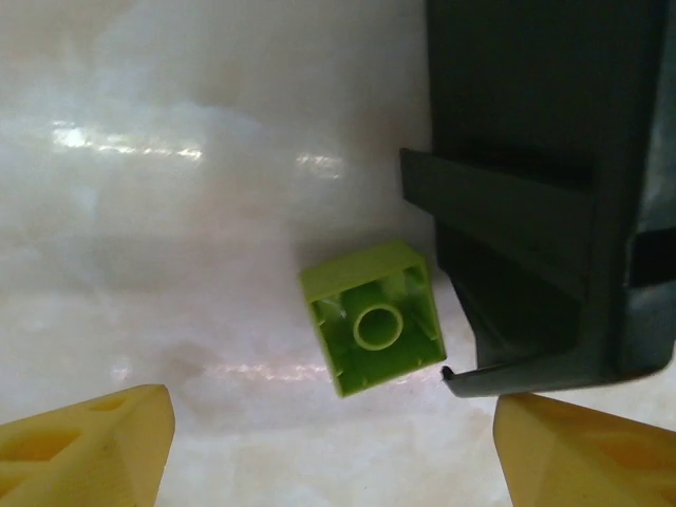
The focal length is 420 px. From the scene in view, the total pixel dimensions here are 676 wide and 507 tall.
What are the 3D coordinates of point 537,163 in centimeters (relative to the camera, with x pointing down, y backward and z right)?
(-1.5, -6.8, 3.4)

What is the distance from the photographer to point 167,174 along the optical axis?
0.108 metres

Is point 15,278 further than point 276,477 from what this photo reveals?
No

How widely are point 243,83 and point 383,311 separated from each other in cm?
7.0

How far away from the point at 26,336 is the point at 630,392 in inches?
8.42

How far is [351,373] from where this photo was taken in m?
0.114

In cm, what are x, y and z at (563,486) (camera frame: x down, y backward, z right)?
(3.8, -6.8, 3.9)

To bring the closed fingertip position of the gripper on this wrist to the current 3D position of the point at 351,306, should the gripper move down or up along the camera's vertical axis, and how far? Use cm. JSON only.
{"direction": "up", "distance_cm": 2.1}

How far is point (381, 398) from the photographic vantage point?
0.470ft

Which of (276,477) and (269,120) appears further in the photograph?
(276,477)

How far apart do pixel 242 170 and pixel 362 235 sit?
39 millimetres

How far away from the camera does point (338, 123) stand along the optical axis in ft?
0.366

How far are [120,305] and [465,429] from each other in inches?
5.00

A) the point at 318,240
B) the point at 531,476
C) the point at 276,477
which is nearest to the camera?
the point at 531,476

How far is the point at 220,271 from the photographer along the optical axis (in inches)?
4.67

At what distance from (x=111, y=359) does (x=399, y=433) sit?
0.100m

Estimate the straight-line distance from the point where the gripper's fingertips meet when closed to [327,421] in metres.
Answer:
0.053

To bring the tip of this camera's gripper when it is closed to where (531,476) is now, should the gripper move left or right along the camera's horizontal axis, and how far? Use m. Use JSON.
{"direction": "right", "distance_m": 0.038}

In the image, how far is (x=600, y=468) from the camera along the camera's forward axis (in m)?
0.060

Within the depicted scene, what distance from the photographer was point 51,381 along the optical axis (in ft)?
0.393

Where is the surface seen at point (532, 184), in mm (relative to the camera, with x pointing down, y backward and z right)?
(-11, -62, 30)

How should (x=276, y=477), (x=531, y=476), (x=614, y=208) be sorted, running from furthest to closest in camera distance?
(x=276, y=477), (x=531, y=476), (x=614, y=208)

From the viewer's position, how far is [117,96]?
100 mm

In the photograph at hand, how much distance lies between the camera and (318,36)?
10.4cm

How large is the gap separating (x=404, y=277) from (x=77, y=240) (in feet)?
0.286

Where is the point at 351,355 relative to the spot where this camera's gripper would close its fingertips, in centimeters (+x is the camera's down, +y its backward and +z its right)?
(-0.7, -2.3, 0.5)

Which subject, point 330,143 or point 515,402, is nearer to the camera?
point 515,402
